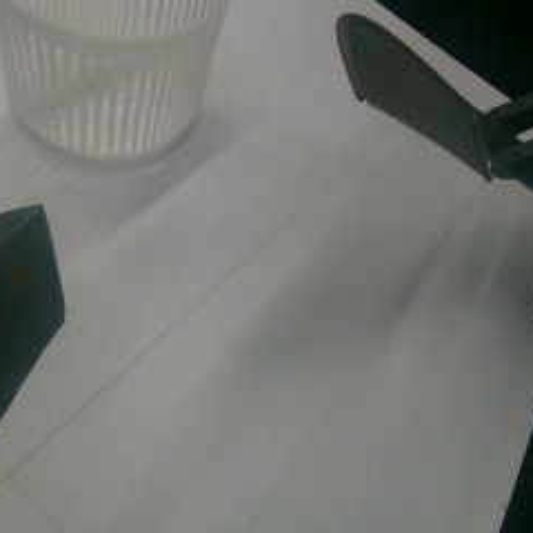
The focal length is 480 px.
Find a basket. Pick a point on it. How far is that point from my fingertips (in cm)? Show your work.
Where the fingertips would meet: pixel (290, 245), depth ≈ 10.8 cm
Basket: pixel (107, 67), depth ≈ 23.1 cm
Forward = object depth - fingertip depth = 23.1 - 10.8 = 12.3 cm
Right of the fingertips ≈ -8.2 cm
Down from the fingertips ≈ -9.1 cm
Distance = √(forward² + right² + down²) = √(12.3² + (-8.2)² + (-9.1)²) = 17.4 cm
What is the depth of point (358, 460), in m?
0.25
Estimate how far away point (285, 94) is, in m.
0.39
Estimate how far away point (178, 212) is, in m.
0.29
